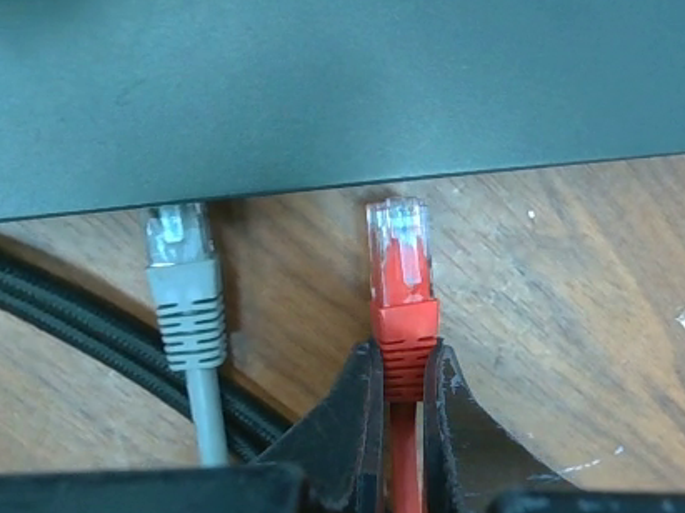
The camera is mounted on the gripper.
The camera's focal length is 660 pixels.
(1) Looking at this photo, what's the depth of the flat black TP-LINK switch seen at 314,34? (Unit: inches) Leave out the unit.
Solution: 5
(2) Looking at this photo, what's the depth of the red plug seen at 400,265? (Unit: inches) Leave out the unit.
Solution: 5
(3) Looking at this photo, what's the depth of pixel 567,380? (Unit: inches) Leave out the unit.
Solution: 6
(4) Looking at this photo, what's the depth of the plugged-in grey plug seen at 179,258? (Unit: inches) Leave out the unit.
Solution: 5
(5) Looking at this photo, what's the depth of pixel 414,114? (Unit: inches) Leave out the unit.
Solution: 5
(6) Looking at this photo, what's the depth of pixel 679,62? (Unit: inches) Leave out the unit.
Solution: 5
